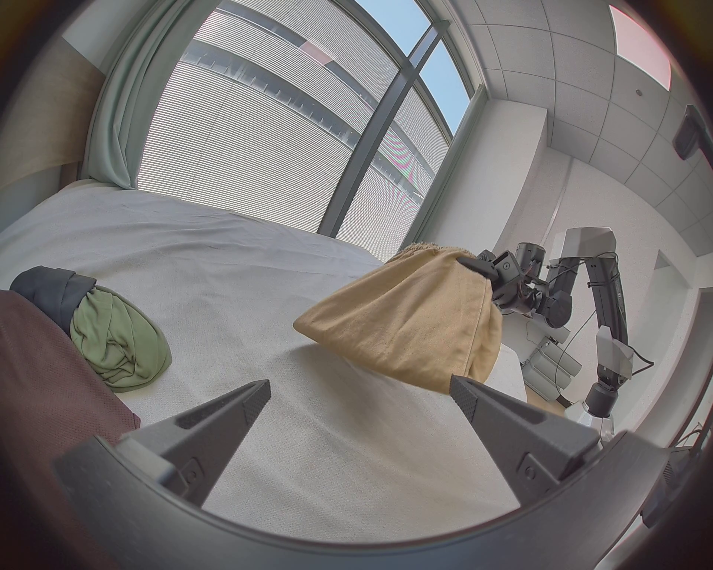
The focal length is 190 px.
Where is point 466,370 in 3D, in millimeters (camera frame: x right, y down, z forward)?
(88, 68, 133)

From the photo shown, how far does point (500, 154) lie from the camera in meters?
1.530

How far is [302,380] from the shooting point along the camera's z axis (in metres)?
0.241

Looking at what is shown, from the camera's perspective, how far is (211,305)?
0.885ft

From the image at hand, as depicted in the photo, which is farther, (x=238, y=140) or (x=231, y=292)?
(x=238, y=140)

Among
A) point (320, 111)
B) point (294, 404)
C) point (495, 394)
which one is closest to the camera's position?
point (495, 394)

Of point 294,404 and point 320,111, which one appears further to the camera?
point 320,111

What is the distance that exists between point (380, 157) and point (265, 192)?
0.950 m

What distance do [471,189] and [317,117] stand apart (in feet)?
5.491

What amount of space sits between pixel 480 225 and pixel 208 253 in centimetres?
218.7

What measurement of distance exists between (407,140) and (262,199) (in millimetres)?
1353

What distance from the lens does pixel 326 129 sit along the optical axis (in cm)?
108.3

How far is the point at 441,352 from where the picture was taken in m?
0.153

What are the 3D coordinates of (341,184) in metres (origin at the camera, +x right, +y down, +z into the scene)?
(-0.111, -0.780, 1.381)

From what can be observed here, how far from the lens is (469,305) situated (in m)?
0.179

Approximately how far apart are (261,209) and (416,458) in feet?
4.412

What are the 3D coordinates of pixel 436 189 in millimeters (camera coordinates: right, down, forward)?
(848, -1014, 1828)

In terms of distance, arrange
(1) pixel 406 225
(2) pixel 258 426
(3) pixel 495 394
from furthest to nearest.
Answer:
(1) pixel 406 225
(2) pixel 258 426
(3) pixel 495 394

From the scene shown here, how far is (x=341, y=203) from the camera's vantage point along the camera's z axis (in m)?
1.394

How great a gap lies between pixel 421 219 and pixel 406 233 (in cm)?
22.4

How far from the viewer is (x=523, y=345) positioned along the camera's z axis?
188.8 cm

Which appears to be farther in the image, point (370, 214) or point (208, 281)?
point (370, 214)

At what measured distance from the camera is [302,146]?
41.23 inches
